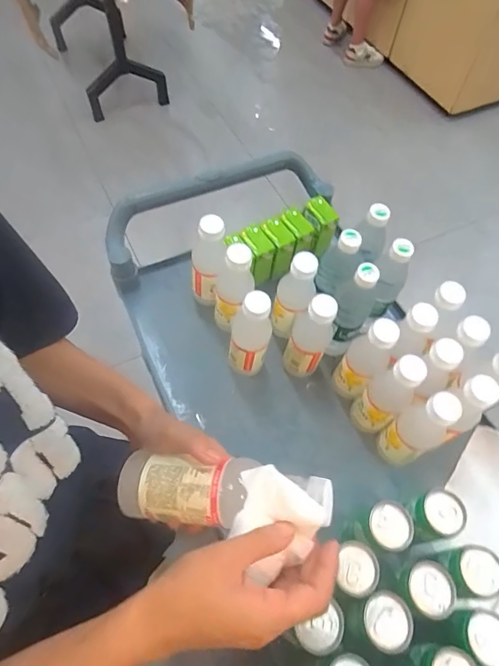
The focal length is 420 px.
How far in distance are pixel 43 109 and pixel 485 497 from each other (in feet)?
7.02

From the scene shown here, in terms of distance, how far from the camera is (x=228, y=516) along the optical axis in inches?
15.26

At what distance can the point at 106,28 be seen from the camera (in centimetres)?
231.1

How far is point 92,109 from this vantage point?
2.35 m

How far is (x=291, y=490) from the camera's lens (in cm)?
35.7

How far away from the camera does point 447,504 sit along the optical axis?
52.9 cm

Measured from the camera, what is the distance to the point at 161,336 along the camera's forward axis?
31.07 inches

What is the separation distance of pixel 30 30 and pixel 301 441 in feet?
7.09

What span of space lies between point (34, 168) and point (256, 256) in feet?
4.91

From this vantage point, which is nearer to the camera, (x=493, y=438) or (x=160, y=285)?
(x=493, y=438)

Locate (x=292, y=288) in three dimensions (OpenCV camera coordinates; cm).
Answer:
(7.3, -7.5, 71.2)

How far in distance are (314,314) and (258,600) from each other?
381 millimetres

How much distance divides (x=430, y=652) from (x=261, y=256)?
23.67 inches

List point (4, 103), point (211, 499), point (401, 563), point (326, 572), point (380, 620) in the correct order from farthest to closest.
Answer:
point (4, 103)
point (401, 563)
point (380, 620)
point (211, 499)
point (326, 572)

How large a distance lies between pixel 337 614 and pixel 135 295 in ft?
2.03

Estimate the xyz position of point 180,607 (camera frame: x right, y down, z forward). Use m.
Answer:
(-0.050, 0.199, 0.305)

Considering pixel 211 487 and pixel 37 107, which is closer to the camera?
pixel 211 487

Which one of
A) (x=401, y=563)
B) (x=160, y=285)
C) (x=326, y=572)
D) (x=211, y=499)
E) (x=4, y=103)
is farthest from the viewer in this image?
(x=4, y=103)

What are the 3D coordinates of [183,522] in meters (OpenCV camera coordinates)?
(-0.063, 0.180, 0.400)

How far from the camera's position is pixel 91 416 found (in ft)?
1.58

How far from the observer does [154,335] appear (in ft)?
2.58

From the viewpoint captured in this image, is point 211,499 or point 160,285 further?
point 160,285

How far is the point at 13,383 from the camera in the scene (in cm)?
31.7
